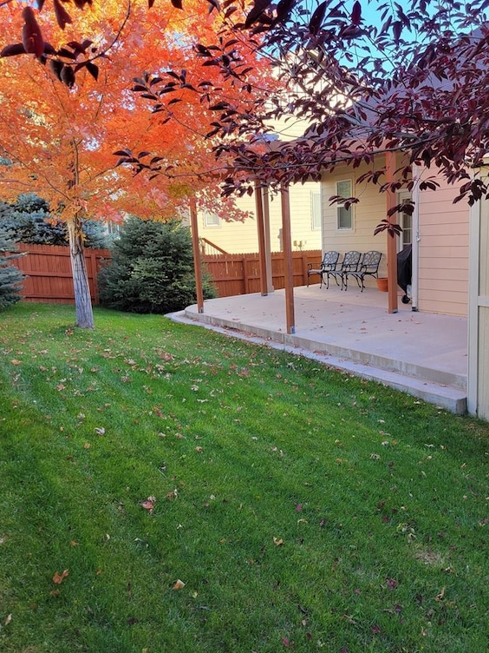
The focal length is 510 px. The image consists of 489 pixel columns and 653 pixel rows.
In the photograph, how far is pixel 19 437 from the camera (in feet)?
11.1

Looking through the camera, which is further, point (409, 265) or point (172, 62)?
point (409, 265)

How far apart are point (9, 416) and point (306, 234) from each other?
50.4 ft

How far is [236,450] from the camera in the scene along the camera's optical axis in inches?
141

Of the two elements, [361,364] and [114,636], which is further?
[361,364]

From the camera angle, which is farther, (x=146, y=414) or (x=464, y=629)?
(x=146, y=414)

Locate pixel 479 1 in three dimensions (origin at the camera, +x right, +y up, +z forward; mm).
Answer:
(1295, 1786, 2800)

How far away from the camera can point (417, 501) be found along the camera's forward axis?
3.01 m

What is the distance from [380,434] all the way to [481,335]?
3.82 feet

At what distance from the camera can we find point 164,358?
5654 mm

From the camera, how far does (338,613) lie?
2145 mm

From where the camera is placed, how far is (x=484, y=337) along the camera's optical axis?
408cm

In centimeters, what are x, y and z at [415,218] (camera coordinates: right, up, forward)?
(274, 173, 814)

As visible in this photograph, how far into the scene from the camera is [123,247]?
11.1m

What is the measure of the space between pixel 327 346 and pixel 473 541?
366cm

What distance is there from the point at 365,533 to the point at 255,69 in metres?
3.89

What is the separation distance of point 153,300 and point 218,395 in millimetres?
6338

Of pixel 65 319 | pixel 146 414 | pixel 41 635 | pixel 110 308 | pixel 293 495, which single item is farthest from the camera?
pixel 110 308

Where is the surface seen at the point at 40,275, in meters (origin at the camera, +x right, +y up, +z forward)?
(-4.40, 1.09, 10.93)

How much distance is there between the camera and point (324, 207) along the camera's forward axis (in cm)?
1250

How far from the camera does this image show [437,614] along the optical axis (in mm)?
2155

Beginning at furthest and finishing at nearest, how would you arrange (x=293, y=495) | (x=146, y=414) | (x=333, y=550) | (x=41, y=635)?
(x=146, y=414) → (x=293, y=495) → (x=333, y=550) → (x=41, y=635)

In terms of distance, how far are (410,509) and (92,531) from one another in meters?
1.76
